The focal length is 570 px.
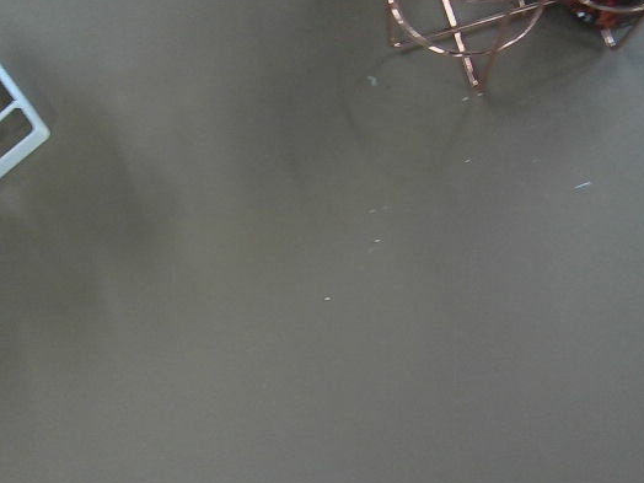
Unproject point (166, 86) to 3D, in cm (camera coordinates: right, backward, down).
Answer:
(-10.7, -39.4, -10.7)

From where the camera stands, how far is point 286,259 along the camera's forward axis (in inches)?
14.51

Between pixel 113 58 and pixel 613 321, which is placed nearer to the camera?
pixel 613 321

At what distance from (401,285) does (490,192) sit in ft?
0.27

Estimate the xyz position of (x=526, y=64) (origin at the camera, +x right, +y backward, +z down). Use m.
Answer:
(0.132, -0.364, -0.114)

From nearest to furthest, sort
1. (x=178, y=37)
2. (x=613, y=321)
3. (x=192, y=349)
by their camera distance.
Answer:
(x=613, y=321), (x=192, y=349), (x=178, y=37)

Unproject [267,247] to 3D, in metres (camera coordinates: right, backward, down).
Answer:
(-0.035, -0.371, 0.004)

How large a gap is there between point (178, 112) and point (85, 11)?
0.11 m

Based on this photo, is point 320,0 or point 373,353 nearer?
point 373,353

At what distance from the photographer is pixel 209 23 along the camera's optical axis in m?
0.40

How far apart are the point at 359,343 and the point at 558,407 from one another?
12.3 centimetres

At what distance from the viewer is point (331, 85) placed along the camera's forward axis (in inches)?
14.91

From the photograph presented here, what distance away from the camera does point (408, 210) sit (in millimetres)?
362

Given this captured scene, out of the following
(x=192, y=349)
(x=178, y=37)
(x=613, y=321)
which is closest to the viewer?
(x=613, y=321)

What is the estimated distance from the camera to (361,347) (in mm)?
355

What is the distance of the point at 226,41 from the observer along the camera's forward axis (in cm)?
39.2

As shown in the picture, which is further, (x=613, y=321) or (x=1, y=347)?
(x=1, y=347)

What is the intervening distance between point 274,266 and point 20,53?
0.798 ft

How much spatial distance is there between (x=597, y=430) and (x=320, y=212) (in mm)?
211

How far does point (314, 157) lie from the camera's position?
14.75 inches

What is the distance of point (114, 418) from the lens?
0.37m

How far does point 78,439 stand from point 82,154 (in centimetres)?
18.9

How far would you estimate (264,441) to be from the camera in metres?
0.36
